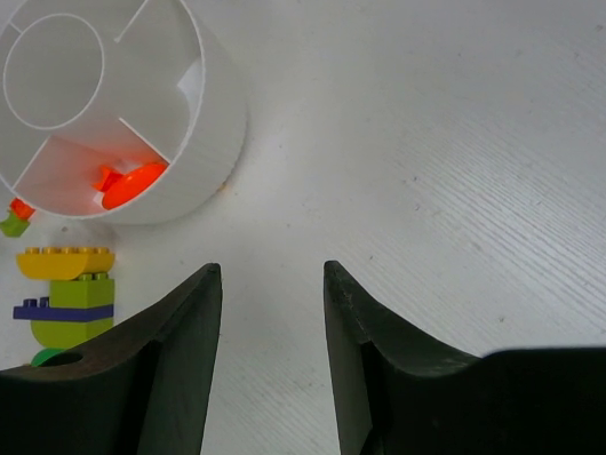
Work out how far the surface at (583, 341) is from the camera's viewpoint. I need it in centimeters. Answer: About 27.0 cm from the camera.
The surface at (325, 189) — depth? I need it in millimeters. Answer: I'd say 309 mm.
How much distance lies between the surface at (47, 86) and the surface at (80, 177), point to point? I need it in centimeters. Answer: It comes to 6.3 cm.
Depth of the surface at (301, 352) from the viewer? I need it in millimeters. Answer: It's about 306 mm away.
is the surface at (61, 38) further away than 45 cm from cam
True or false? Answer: False.
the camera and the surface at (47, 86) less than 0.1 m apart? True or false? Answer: False.
